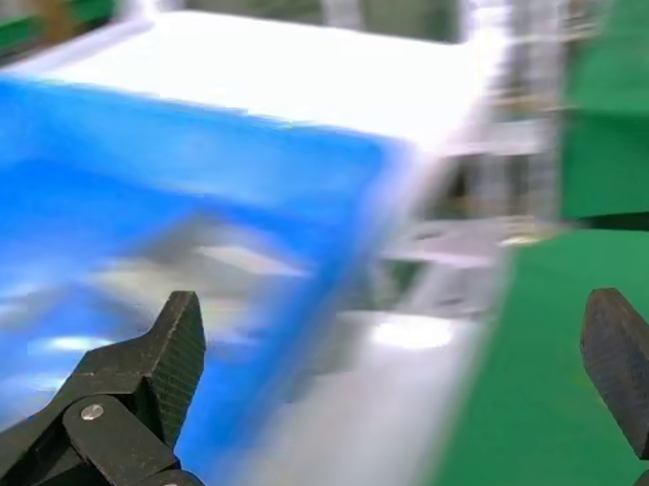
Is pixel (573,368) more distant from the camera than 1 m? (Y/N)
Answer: N
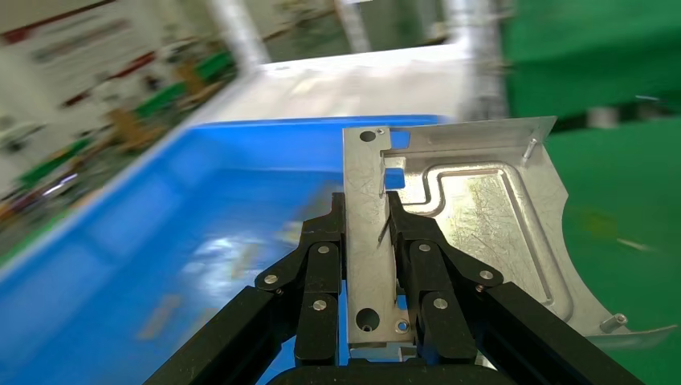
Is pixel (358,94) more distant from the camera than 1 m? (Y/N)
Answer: N
